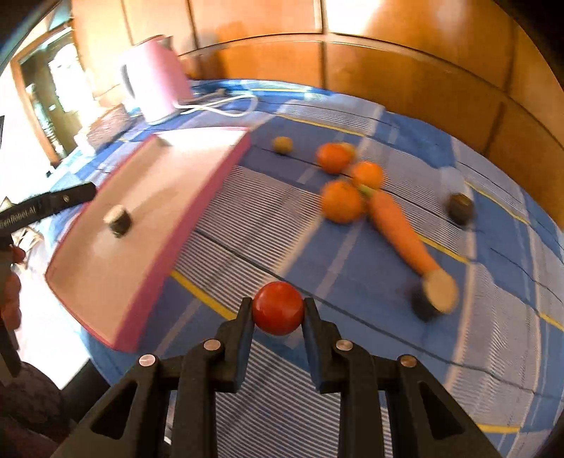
Question: With depth measured from the camera, does `depth(the red tomato at x=277, y=304) > depth(the pink kettle)` hold?
Answer: no

Question: To swap the places of the red tomato at x=277, y=304 and the carrot, which way in the image must the red tomato at x=277, y=304 move, right or left?
Answer: right

Question: Suppose a laser rangefinder on the camera measures both. Which reflection returns later, the carrot or the pink kettle?
Answer: the pink kettle

Question: Turn the picture a full 360 degrees. Is the pink kettle now to the right or left of the red tomato at x=277, y=304?
Answer: left

Question: Splitting the image with a vertical line between the carrot and the pink kettle, is the carrot in the right or left part?
Answer: right

Question: Suppose scene points in front of the lens get negative z values. Which object's z is the maximum of the two, the carrot or the red tomato at x=277, y=304?
Answer: the red tomato

